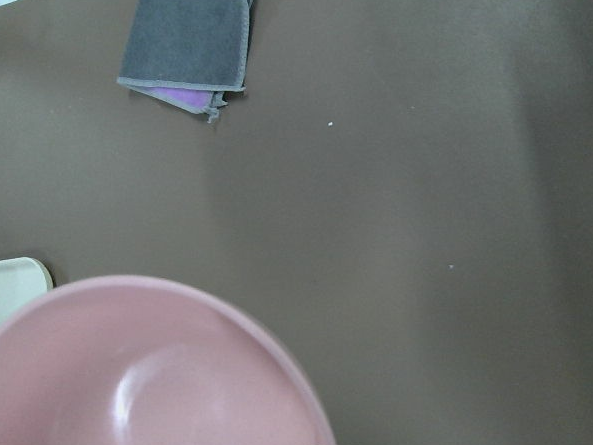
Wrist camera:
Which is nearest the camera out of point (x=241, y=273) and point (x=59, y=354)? point (x=59, y=354)
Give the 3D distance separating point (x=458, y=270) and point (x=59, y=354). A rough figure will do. 24 cm
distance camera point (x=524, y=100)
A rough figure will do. 30 cm
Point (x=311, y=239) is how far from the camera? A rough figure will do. 36 cm
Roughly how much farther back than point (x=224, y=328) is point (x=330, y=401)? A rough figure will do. 14 cm
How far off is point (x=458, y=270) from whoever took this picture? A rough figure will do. 31 cm
